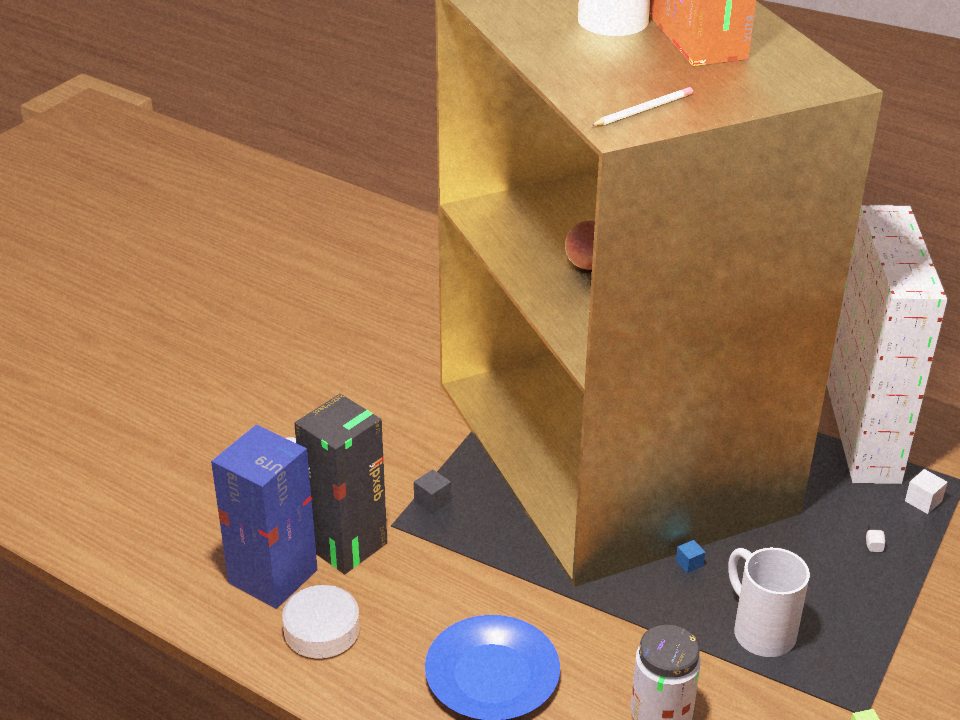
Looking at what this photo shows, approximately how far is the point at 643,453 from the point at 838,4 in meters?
3.22

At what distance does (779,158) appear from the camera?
144.7cm

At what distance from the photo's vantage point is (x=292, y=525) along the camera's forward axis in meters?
1.64

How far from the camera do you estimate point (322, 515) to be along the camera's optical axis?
1693 mm

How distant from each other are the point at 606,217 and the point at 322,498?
0.50 meters

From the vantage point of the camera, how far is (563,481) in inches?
72.47

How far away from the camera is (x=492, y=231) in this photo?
5.813 ft

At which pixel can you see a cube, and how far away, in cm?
[432,491], 178.6 cm

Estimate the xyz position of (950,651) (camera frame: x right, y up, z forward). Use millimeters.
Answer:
(526, -326, 1636)

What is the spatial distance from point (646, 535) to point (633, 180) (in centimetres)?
49.4

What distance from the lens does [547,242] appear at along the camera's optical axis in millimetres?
1753

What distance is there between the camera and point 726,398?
1623 millimetres

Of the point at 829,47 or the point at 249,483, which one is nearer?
the point at 249,483

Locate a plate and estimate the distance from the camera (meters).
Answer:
(492,667), 1.609 meters

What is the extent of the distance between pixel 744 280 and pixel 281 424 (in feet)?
2.29

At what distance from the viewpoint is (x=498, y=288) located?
1.94 m

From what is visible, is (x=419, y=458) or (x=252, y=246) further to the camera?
(x=252, y=246)

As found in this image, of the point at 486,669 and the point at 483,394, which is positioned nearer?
the point at 486,669

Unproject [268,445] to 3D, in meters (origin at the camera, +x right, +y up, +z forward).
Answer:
(-0.233, -0.094, 1.614)
